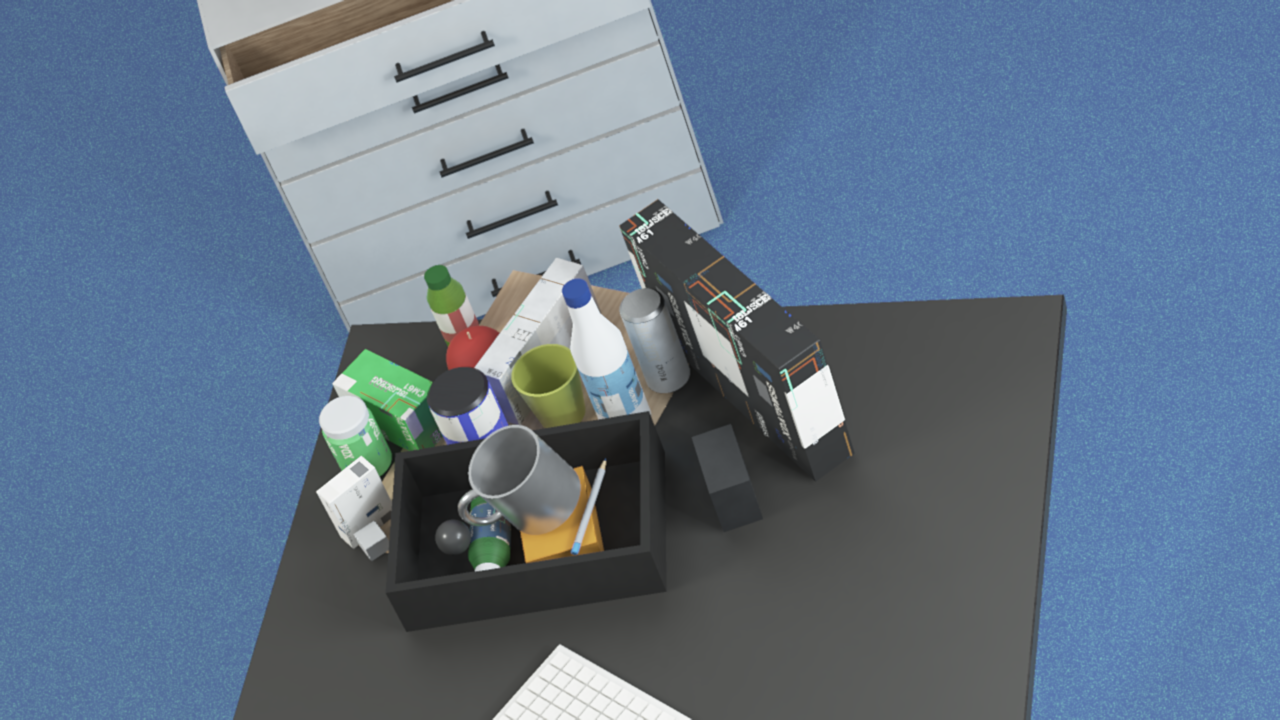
Work out how far the spot at (448, 117) is from the bottle at (448, 302). I need it in m. Roughly is fine. 1.0 meters
The box at (356, 500) nearer to the lens than the spot at (448, 117)? yep
Please compute the straight-line distance between the jar at (354, 434) and the spot at (34, 185). I need it in m. Roughly is fine. 2.1 meters
What is the distance between the camera and the jar at (354, 434)? I need it in m. Roughly is fine. 3.2 meters
Which is the far one, the spot at (392, 255) or the spot at (769, 376)? the spot at (392, 255)
Estimate the camera's range to the bottle at (448, 302). I need it in m. Roughly is fine. 3.3 meters
